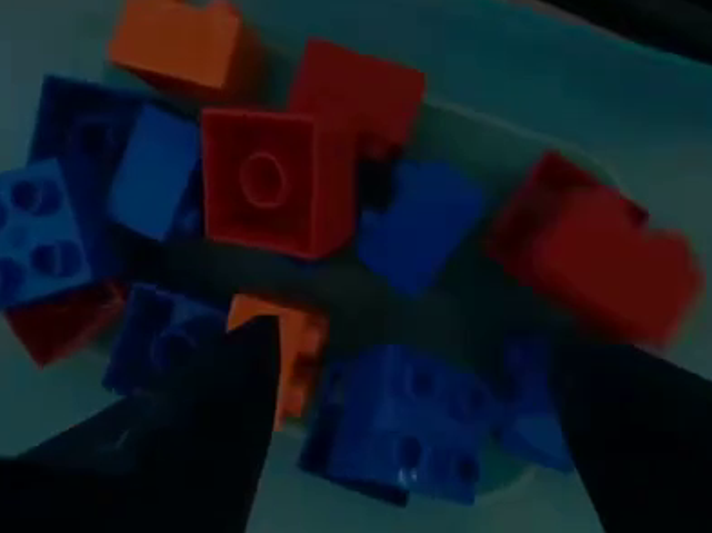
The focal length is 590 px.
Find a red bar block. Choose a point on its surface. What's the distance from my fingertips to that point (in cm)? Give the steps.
Where the fingertips would meet: pixel (421, 339), depth ≈ 10.9 cm
Red bar block: pixel (55, 325), depth ≈ 15.9 cm
Forward = object depth − fingertip depth = 15.9 − 10.9 = 5.0 cm
Right of the fingertips ≈ -9.4 cm
Down from the fingertips ≈ 0.5 cm
Total distance = √(forward² + right² + down²) = √(5.0² + (-9.4)² + 0.5²) = 10.7 cm
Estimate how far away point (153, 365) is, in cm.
15.6
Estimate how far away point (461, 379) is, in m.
0.14
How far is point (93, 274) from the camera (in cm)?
14.3
